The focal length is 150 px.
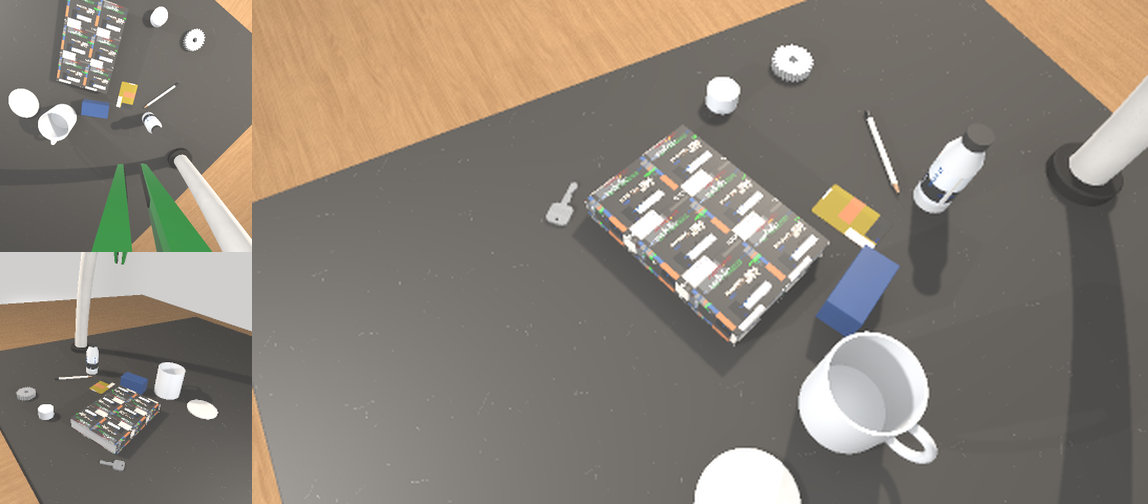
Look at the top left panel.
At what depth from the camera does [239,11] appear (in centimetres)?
121.1

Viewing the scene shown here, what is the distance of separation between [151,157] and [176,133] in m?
0.134

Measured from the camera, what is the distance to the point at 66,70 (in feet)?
1.441

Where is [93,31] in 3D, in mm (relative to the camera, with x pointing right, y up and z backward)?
(-91, 258, -411)

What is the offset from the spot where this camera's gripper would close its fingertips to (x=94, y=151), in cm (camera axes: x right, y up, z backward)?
(-13.1, -6.5, -45.0)

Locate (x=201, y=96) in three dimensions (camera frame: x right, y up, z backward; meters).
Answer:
(0.253, 0.101, -0.539)

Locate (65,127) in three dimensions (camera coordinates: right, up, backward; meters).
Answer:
(-0.221, -0.003, -0.533)

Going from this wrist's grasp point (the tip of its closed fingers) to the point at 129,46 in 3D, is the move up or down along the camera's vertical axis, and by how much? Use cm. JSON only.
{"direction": "up", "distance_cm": 27.5}

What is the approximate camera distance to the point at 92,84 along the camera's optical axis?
0.461 m

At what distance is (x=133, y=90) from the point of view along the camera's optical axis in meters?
0.510

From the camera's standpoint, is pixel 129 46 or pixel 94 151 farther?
pixel 94 151

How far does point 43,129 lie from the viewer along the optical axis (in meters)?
0.450

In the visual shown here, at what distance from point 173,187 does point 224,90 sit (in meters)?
0.426

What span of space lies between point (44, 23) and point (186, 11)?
40.5 cm

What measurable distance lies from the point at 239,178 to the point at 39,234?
200.8cm

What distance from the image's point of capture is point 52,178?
0.614 meters

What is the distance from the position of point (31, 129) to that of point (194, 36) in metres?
0.609

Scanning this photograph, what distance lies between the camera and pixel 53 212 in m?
0.685

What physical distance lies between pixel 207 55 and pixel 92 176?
59.3 centimetres

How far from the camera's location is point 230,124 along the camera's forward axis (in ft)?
1.931

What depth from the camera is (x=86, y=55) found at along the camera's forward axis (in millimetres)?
431
